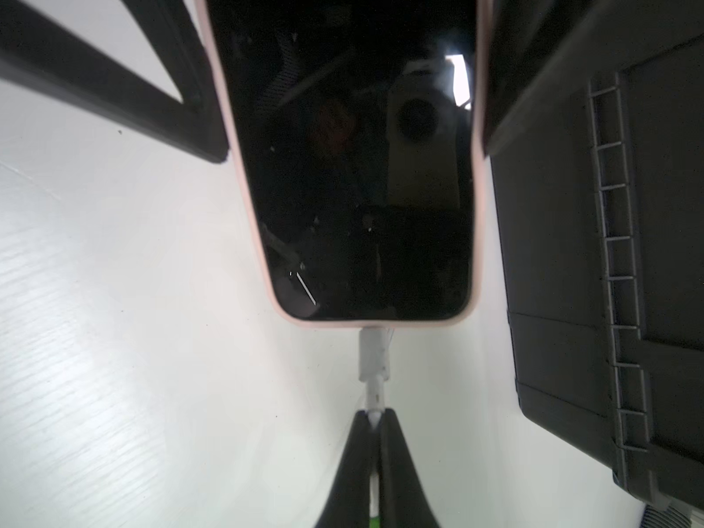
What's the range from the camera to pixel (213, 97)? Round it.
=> 10 centimeters
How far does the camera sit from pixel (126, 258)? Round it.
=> 17 centimeters
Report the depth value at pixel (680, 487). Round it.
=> 19 centimeters
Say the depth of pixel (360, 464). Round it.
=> 7 centimeters
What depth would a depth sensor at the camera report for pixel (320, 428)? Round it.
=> 22 centimeters
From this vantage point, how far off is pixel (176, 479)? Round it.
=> 18 centimeters
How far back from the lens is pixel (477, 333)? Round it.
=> 29 centimeters
